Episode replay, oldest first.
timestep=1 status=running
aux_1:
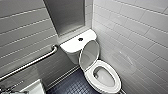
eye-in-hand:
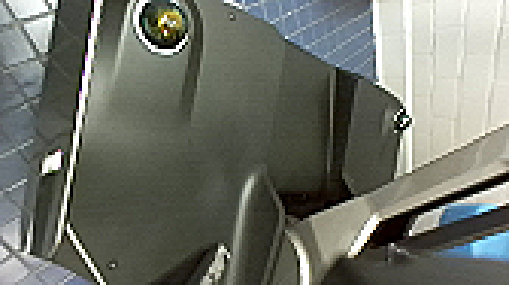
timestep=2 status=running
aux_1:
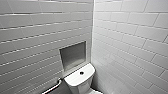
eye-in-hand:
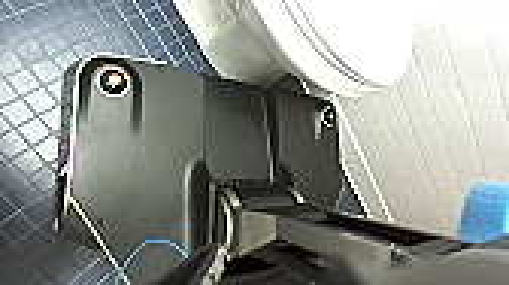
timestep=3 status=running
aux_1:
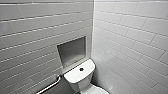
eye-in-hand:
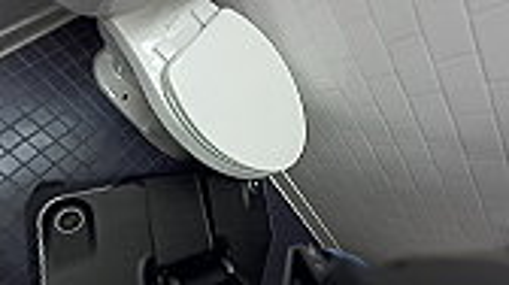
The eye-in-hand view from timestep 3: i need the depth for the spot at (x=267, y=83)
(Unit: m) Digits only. 0.743
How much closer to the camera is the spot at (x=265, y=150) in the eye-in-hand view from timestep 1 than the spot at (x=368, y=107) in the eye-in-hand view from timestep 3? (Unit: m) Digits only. 0.412
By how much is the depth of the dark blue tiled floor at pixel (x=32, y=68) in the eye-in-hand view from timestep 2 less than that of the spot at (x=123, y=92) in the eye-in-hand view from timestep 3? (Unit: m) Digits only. 0.312
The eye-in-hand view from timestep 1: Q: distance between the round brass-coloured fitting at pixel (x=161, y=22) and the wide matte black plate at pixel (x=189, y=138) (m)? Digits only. 0.114
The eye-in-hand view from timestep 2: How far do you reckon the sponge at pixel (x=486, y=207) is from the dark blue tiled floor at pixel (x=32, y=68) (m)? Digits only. 0.923
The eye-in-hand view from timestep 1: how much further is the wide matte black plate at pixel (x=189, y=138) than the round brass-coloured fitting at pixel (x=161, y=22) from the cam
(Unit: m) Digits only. 0.043
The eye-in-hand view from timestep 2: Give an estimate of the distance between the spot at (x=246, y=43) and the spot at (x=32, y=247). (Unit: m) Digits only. 0.721
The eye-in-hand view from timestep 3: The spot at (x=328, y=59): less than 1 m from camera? Yes
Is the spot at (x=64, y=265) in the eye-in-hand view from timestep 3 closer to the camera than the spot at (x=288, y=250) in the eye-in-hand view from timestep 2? No
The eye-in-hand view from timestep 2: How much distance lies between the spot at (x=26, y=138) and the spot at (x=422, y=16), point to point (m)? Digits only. 1.003
